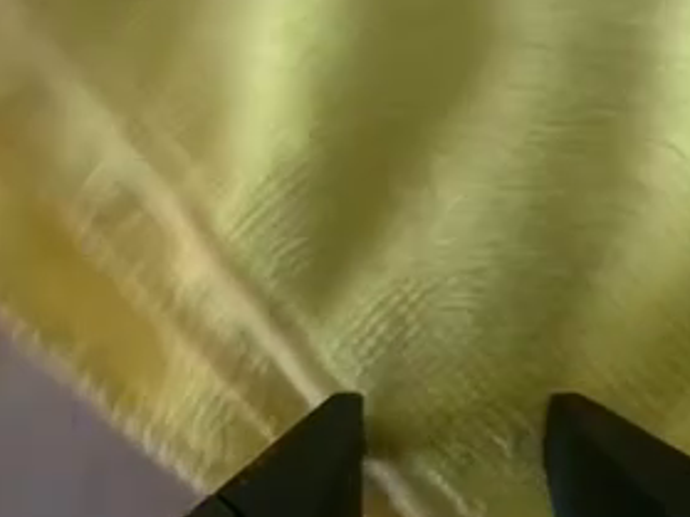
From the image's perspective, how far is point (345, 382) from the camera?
0.382 ft

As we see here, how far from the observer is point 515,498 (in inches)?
4.33

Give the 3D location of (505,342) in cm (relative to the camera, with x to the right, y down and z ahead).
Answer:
(2.3, 1.2, 11.2)

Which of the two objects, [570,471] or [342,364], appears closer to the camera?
[570,471]

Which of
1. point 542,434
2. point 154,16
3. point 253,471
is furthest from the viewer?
point 154,16

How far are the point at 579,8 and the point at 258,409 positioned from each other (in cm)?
7.5

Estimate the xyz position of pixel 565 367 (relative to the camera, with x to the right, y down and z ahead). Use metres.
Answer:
(0.031, 0.015, 0.111)

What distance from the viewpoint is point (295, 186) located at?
0.394 ft

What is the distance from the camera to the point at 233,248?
0.400ft

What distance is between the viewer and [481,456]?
112 mm

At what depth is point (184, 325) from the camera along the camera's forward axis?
0.407 ft

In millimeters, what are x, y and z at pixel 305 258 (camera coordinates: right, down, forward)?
(-6, 0, 119)

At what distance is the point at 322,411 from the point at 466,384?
0.025 meters

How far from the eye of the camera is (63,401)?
0.128 m

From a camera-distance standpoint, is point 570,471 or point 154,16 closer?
point 570,471

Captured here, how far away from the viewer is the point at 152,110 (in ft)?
0.423

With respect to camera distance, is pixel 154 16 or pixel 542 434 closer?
pixel 542 434

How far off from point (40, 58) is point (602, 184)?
0.300ft

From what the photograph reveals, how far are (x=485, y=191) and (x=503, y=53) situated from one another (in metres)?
0.021

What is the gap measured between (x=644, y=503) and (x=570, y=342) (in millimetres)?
40

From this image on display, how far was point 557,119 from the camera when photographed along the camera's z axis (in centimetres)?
11.4

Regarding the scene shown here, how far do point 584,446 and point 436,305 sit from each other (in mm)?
34

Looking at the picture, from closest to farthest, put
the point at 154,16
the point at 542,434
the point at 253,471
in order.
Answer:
1. the point at 253,471
2. the point at 542,434
3. the point at 154,16
